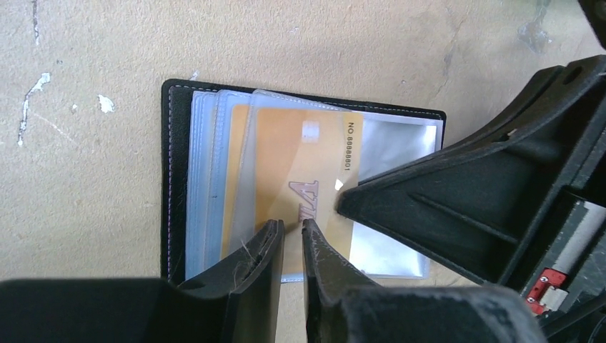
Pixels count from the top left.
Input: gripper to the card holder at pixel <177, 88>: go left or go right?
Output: left
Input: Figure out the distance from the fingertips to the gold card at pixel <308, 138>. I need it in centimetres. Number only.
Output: 4.3
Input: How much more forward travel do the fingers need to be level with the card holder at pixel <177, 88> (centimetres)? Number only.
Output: 3.5
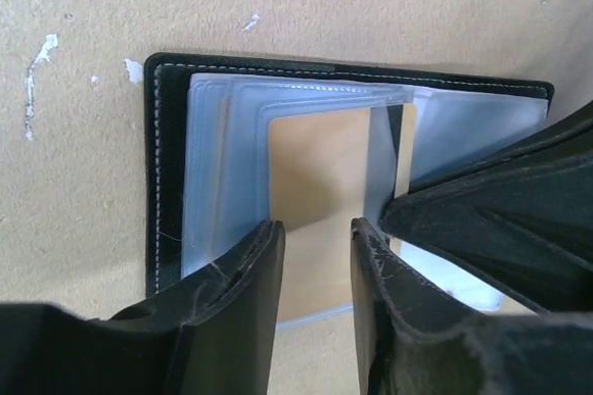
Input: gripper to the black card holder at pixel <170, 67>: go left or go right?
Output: left
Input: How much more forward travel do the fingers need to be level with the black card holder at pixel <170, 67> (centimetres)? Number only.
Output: 2.3
